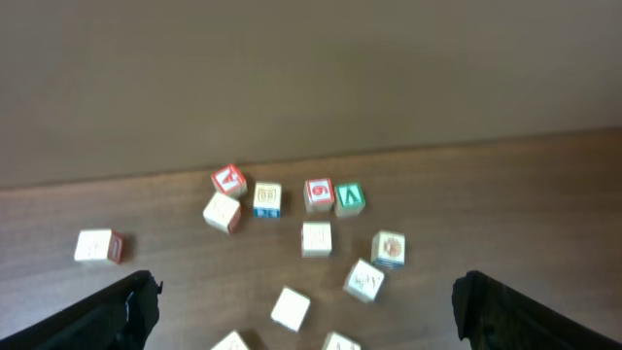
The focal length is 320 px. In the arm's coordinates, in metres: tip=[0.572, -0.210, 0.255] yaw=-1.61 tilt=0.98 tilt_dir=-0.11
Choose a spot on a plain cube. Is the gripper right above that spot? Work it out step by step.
Plain cube: pixel (288, 312)
Spot straight below the gripper: (283, 334)
Gap right in the picture ≈ 0.002 m
Gap up in the picture ≈ 0.018 m
Picture right, in the arm's axes = (cos(yaw), sin(yaw)) = (cos(-1.61), sin(-1.61)) = (-0.039, -0.999)
Picture up, in the arm's axes = (-sin(yaw), cos(yaw)) = (0.999, -0.039)
Move = gap right × picture right + gap up × picture up = 0.002 × (-0.039, -0.999) + 0.018 × (0.999, -0.039) = (0.018, -0.003) m
Target = tip + move = (0.572, -0.210) + (0.018, -0.003) = (0.590, -0.213) m
Length of the move = √(0.018² + (-0.003)²) = 0.018 m
Lined up (within 0.02 m)? 0.018 < 0.02, so yes
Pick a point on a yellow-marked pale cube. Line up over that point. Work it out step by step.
Yellow-marked pale cube: pixel (365, 277)
Spot straight below the gripper: (283, 334)
Gap right in the picture ≈ 0.082 m
Gap up in the picture ≈ 0.053 m
Picture right, in the arm's axes = (cos(yaw), sin(yaw)) = (cos(-1.61), sin(-1.61)) = (-0.039, -0.999)
Picture up, in the arm's axes = (-sin(yaw), cos(yaw)) = (0.999, -0.039)
Move = gap right × picture right + gap up × picture up = 0.082 × (-0.039, -0.999) + 0.053 × (0.999, -0.039) = (0.050, -0.084) m
Target = tip + move = (0.572, -0.210) + (0.050, -0.084) = (0.622, -0.294) m
Length of the move = √(0.050² + (-0.084)²) = 0.098 m
Lined up before moving (within 0.02 m)? 0.098 ≥ 0.02, so no
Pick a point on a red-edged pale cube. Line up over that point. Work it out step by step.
Red-edged pale cube: pixel (100, 242)
Spot straight below the gripper: (283, 334)
Gap right in the picture ≈ -0.189 m
Gap up in the picture ≈ 0.078 m
Picture right, in the arm's axes = (cos(yaw), sin(yaw)) = (cos(-1.61), sin(-1.61)) = (-0.039, -0.999)
Picture up, in the arm's axes = (-sin(yaw), cos(yaw)) = (0.999, -0.039)
Move = gap right × picture right + gap up × picture up = -0.189 × (-0.039, -0.999) + 0.078 × (0.999, -0.039) = (0.085, 0.186) m
Target = tip + move = (0.572, -0.210) + (0.085, 0.186) = (0.657, -0.024) m
Length of the move = √(0.085² + 0.186²) = 0.205 m
Lined up before moving (within 0.02 m)? 0.205 ≥ 0.02, so no
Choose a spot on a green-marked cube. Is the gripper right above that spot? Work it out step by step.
Green-marked cube: pixel (348, 192)
Spot straight below the gripper: (283, 334)
Gap right in the picture ≈ 0.067 m
Gap up in the picture ≈ 0.149 m
Picture right, in the arm's axes = (cos(yaw), sin(yaw)) = (cos(-1.61), sin(-1.61)) = (-0.039, -0.999)
Picture up, in the arm's axes = (-sin(yaw), cos(yaw)) = (0.999, -0.039)
Move = gap right × picture right + gap up × picture up = 0.067 × (-0.039, -0.999) + 0.149 × (0.999, -0.039) = (0.146, -0.073) m
Target = tip + move = (0.572, -0.210) + (0.146, -0.073) = (0.718, -0.283) m
Length of the move = √(0.146² + (-0.073)²) = 0.163 m
Lined up (within 0.02 m)? 0.163 ≥ 0.02, so no
